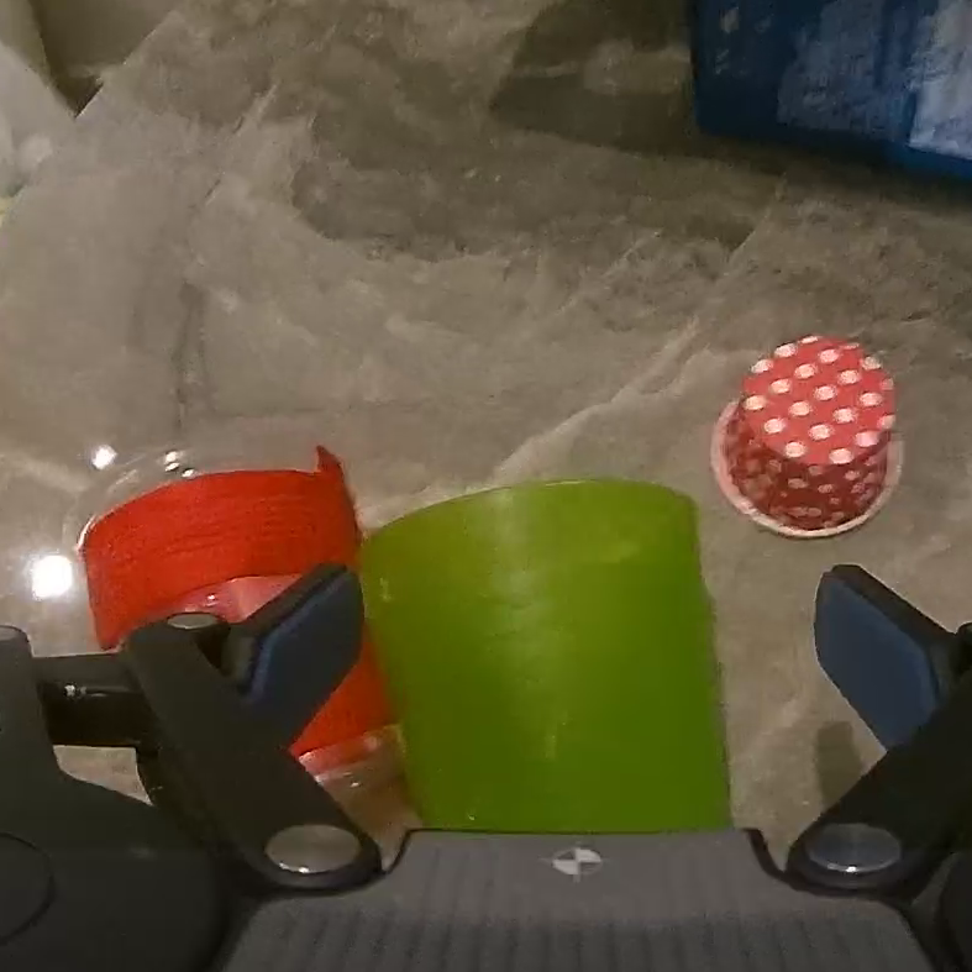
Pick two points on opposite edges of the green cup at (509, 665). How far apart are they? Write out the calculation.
True size ~ 6.1 cm
Edge pixels: (387, 678), (714, 646)
Size in pixels = sqrt((714 - 387)**2 + (678 - 646)**2) = 329 px
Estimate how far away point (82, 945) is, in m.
0.04
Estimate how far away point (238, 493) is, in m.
0.17
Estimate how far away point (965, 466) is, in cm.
23.5
